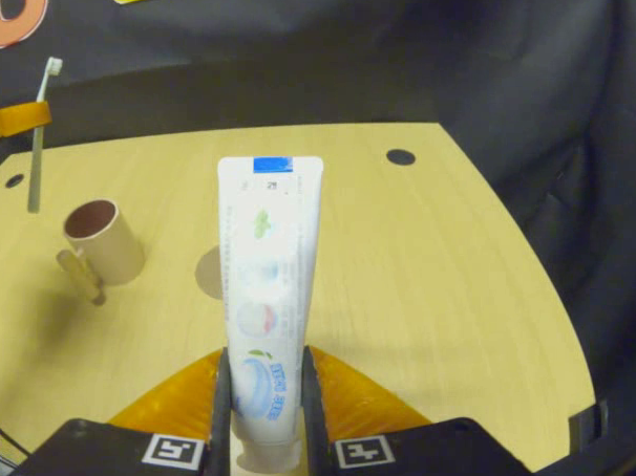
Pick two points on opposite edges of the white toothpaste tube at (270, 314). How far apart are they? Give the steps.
True span ≈ 2.8 cm
Edge pixels: (225, 314), (308, 314)
Span in the image = 308 - 225 = 83 px
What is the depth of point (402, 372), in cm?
27.3
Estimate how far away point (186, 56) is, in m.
0.584
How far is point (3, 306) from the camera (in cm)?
35.5
